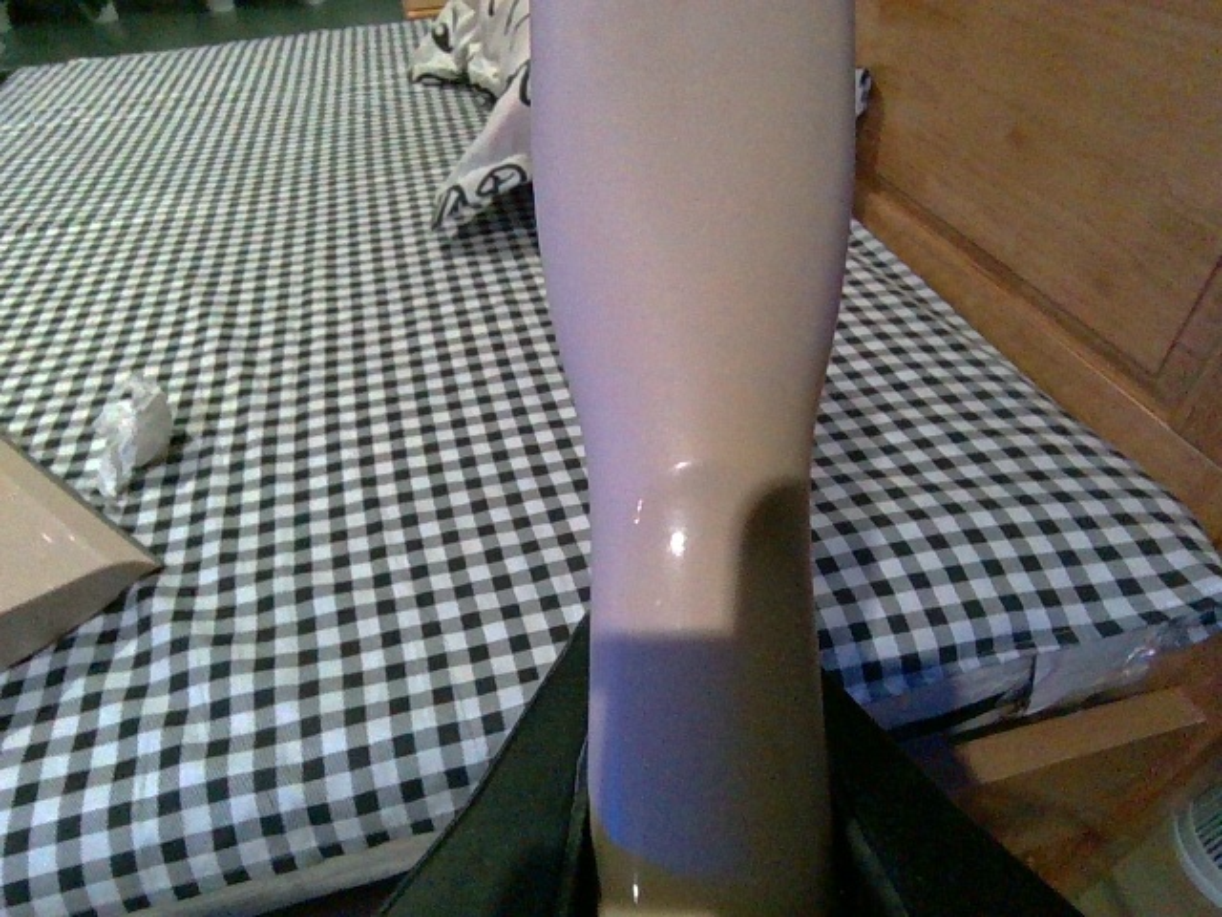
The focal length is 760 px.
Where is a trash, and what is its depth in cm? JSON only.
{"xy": [128, 434], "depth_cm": 48.9}
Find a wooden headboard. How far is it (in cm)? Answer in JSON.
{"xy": [1070, 172], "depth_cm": 51.8}
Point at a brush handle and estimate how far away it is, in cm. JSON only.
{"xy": [695, 327], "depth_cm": 8.1}
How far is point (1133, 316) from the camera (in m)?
0.492
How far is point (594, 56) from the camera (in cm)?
9.0
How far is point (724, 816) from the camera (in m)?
0.067
